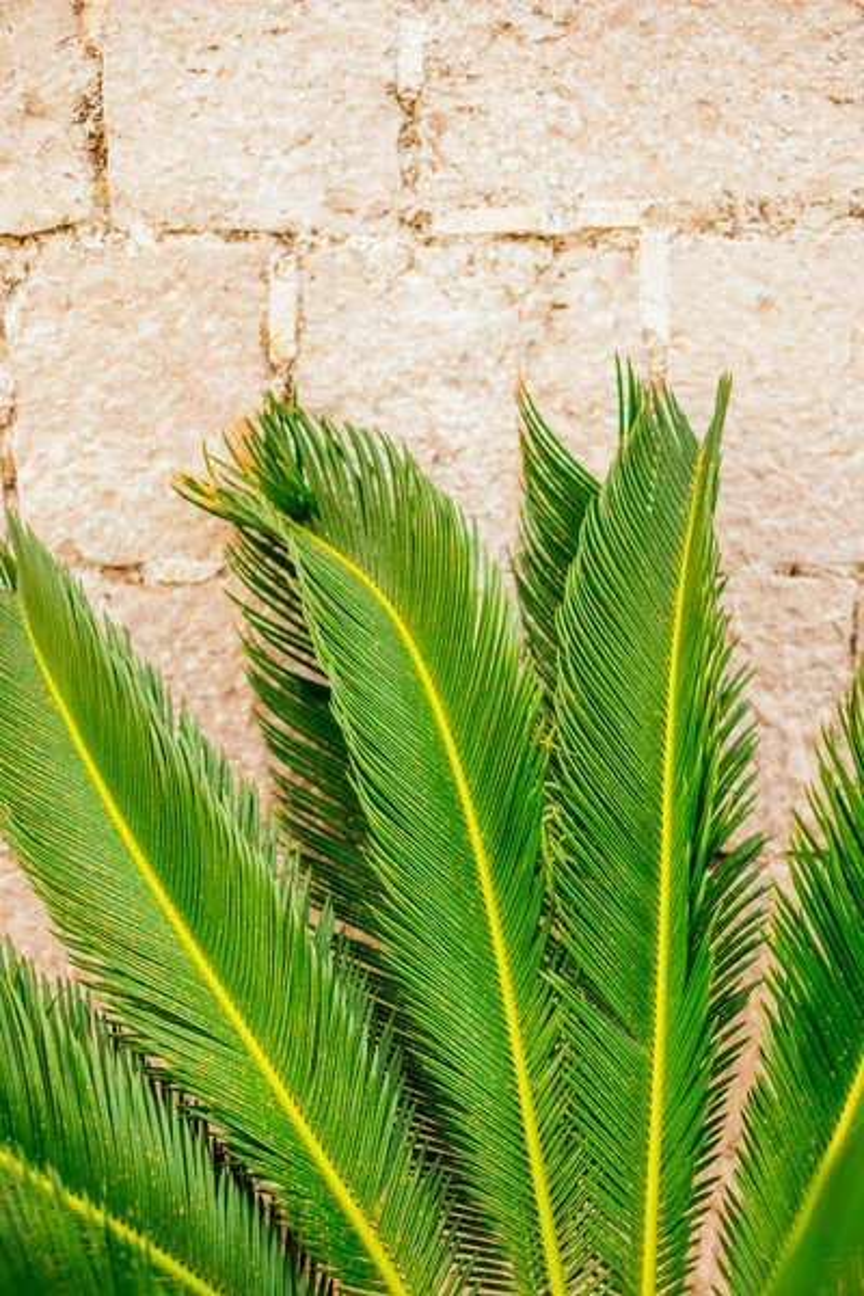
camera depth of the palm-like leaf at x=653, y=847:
1.48 meters
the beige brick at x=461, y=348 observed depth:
1.70 meters
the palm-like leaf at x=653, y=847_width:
0.16 meters
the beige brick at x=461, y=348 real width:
0.29 meters
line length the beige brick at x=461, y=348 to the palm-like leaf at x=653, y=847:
0.50 meters
